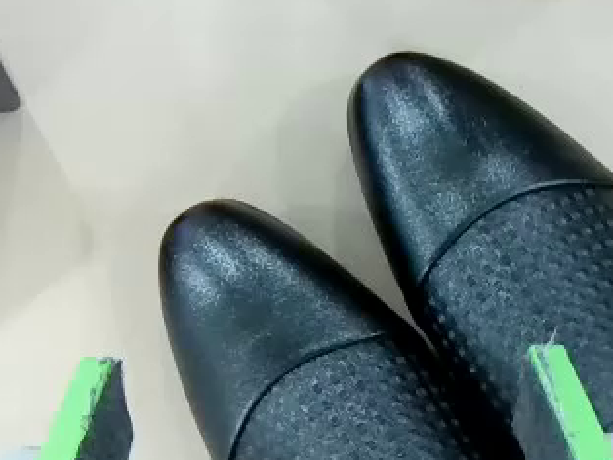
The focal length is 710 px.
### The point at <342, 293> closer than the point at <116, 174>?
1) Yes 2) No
1

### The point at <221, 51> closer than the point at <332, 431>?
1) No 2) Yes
1

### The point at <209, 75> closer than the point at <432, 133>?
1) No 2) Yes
1

